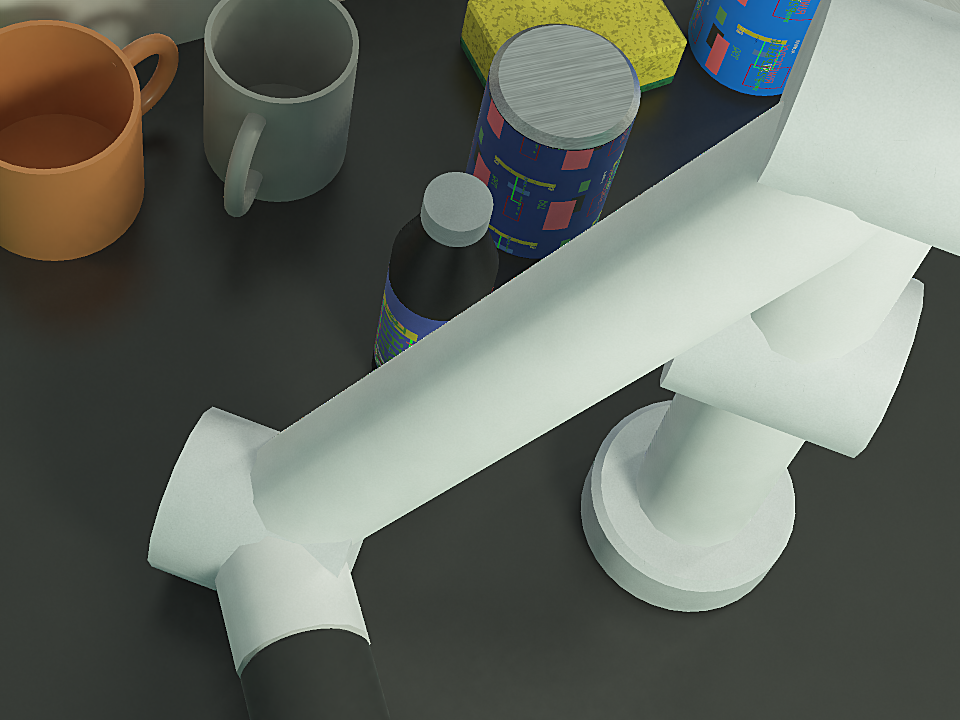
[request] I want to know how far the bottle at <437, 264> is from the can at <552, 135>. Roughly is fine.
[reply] about 10 cm
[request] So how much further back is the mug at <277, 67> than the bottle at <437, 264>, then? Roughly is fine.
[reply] about 17 cm
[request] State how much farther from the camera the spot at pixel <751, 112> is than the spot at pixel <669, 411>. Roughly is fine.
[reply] about 21 cm
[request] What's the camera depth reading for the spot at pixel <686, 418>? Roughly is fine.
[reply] about 79 cm
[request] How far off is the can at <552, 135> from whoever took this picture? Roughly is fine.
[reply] about 87 cm
